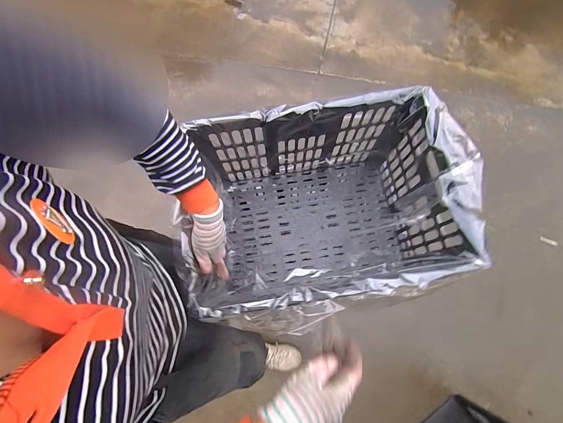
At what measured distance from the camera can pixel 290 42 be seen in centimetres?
157.8

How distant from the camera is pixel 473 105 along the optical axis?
55.96 inches

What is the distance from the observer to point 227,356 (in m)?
0.605

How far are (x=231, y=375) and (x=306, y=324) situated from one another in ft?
0.710

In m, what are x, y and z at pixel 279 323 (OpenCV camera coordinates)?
(-0.006, 0.290, 0.714)

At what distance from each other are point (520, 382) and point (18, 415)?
1.595 m

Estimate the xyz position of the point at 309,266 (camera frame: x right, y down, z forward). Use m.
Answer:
(0.073, 0.143, 0.718)

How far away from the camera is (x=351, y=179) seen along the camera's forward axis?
0.781 m

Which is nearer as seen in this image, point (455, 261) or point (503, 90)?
point (455, 261)

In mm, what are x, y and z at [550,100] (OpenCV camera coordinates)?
(1372, -566, 1406)

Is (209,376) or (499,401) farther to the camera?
(499,401)

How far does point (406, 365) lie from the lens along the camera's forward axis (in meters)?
1.168

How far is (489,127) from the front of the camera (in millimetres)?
1396

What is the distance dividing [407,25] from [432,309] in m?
1.547

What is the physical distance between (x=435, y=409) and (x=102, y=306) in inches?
55.07

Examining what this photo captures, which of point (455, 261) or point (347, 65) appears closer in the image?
point (455, 261)

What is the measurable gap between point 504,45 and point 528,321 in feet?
4.688

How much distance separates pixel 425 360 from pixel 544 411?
452mm

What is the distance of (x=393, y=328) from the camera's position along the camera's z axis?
1316 millimetres

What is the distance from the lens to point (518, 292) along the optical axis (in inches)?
50.36

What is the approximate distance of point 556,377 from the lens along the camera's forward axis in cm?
110.5

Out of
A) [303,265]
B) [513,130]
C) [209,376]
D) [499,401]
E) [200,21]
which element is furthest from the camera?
[200,21]

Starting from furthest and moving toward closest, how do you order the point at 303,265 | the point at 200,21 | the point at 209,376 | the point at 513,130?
the point at 200,21, the point at 513,130, the point at 303,265, the point at 209,376
